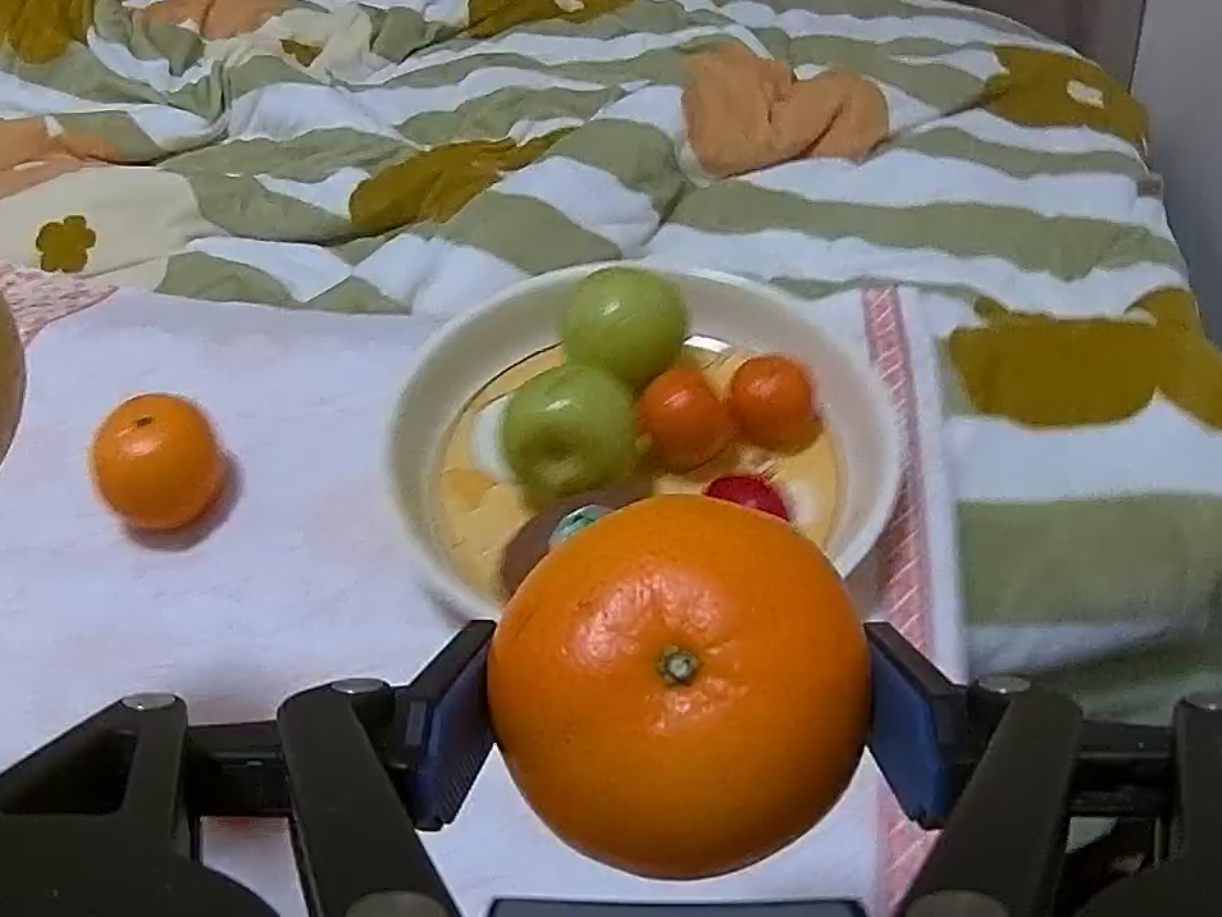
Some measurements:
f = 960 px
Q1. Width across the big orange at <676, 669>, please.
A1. ~2.0 inches

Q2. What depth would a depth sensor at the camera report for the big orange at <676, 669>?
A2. ~4.4 inches

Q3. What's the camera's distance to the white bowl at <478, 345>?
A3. ~16.4 inches

